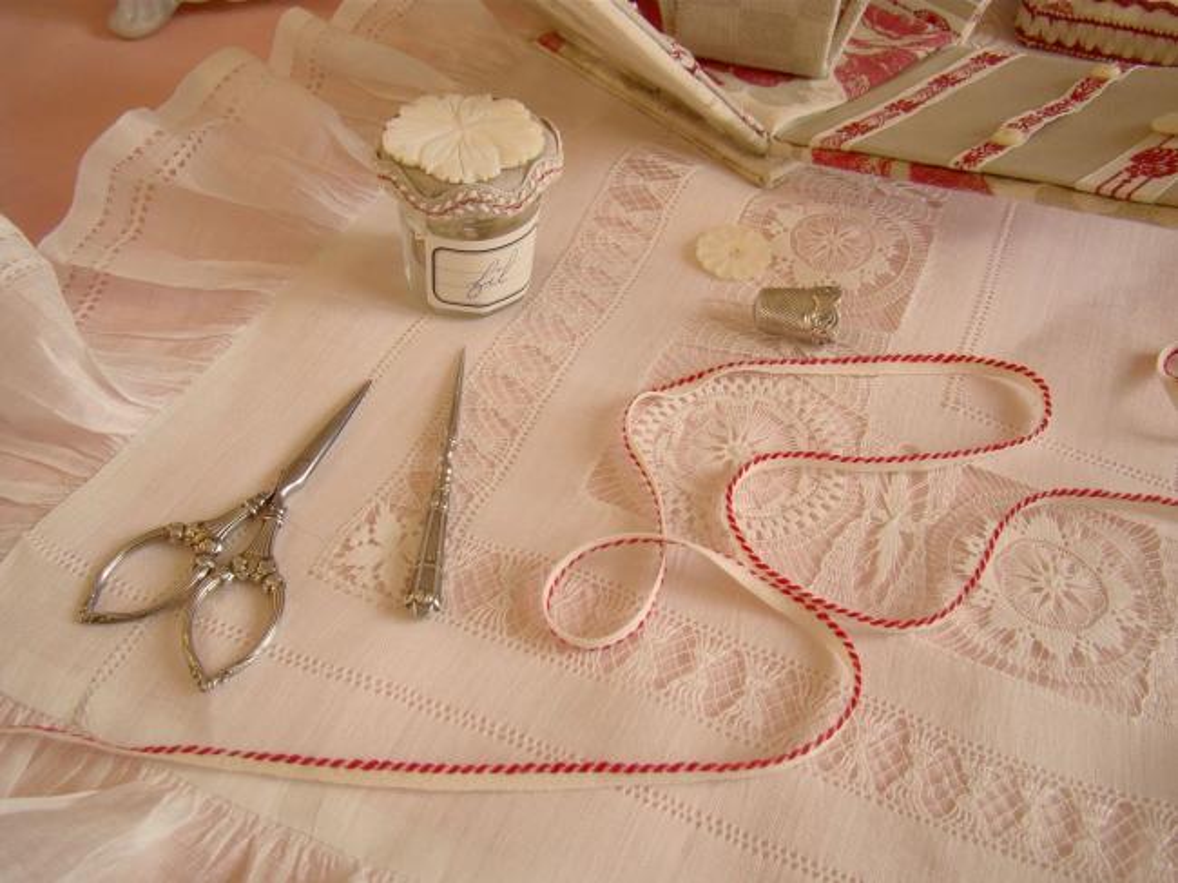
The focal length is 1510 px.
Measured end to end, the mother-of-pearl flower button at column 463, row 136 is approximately 0.041 m.
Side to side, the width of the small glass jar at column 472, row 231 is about 0.052 m.
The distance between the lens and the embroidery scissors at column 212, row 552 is 0.356 m.
